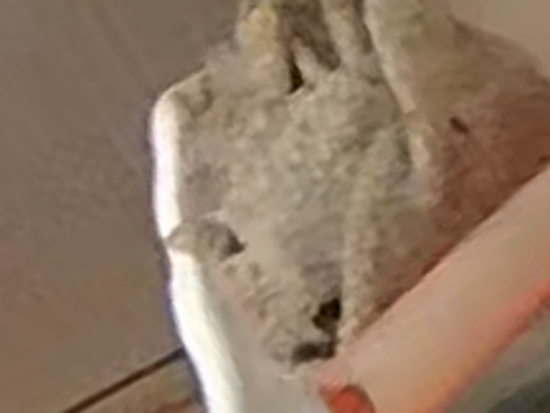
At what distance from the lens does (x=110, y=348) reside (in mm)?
1005

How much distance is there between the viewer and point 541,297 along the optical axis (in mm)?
483

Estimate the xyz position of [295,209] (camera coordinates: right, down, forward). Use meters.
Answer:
(0.007, 0.001, 0.544)

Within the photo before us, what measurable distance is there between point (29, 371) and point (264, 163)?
1.535 feet

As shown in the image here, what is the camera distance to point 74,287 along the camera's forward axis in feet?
3.08

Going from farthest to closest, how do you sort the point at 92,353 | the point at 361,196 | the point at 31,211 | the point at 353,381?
1. the point at 92,353
2. the point at 31,211
3. the point at 361,196
4. the point at 353,381

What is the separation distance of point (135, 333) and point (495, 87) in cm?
49.1

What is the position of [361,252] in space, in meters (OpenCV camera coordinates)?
(0.027, 0.014, 0.527)

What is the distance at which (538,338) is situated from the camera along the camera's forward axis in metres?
0.53

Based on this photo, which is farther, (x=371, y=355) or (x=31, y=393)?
(x=31, y=393)

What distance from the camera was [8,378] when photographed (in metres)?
0.98

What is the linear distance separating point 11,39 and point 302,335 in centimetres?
20.7

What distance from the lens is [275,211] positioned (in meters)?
0.55

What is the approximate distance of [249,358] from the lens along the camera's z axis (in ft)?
1.86

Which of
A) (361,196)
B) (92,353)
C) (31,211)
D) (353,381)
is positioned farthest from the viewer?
(92,353)

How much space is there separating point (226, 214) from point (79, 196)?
1.063 feet

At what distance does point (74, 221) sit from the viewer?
0.89 m

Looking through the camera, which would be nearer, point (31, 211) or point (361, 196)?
point (361, 196)

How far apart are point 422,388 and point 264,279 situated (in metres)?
0.10

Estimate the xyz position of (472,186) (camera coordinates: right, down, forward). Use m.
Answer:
(0.064, -0.007, 0.534)

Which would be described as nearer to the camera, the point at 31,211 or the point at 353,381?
the point at 353,381

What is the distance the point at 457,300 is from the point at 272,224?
0.305ft

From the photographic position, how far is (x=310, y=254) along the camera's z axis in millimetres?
541
